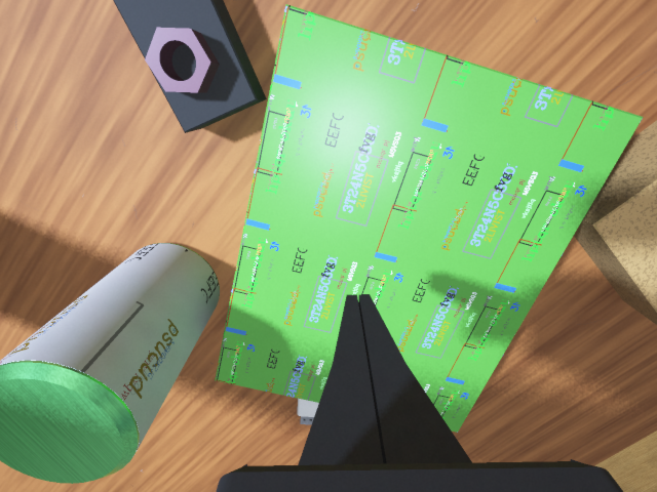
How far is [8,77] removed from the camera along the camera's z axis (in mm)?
201

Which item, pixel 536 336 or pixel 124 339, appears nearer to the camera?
pixel 124 339

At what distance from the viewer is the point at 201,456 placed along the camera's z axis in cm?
32.3

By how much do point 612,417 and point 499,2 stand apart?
328 mm

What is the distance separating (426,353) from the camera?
8.76 inches

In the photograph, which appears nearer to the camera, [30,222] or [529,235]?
[529,235]

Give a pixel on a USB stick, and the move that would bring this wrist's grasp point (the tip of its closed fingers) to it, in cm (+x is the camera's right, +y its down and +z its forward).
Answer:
(306, 411), offset (-2.9, 11.0, 14.8)

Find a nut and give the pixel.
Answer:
(164, 59)

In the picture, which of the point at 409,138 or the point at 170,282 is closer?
the point at 409,138

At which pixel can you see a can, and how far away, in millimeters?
(104,367), 140 millimeters

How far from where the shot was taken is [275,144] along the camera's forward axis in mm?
174

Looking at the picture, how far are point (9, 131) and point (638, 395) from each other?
0.484 m

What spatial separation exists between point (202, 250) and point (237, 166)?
6.4cm

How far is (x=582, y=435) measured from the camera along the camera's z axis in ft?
1.004

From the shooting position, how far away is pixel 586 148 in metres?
0.173

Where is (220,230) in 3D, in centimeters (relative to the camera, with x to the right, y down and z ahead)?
(-7.2, -1.1, 23.6)

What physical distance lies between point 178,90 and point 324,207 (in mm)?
88

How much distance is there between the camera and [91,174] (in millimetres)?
223

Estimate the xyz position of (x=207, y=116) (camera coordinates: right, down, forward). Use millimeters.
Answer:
(-61, -66, 182)

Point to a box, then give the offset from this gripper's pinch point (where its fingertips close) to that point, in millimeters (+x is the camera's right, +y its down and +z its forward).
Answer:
[404, 208], offset (29, -42, 48)

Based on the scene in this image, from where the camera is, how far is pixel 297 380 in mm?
233
